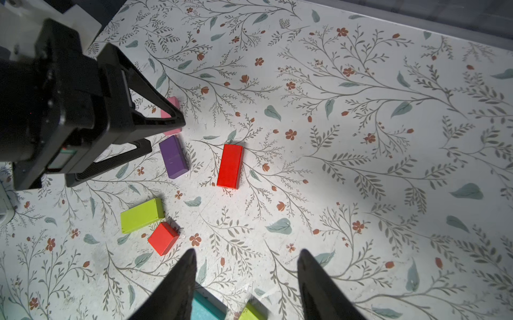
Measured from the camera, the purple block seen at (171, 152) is 29 centimeters away.
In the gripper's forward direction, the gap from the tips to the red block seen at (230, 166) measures 17 centimeters.
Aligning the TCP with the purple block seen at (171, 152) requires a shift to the left.
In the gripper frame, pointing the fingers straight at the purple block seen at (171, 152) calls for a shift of 12 centimeters to the left and 3 centimeters down.
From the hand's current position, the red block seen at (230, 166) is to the left.
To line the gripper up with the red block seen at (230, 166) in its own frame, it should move 3 centimeters to the left and 4 centimeters down.
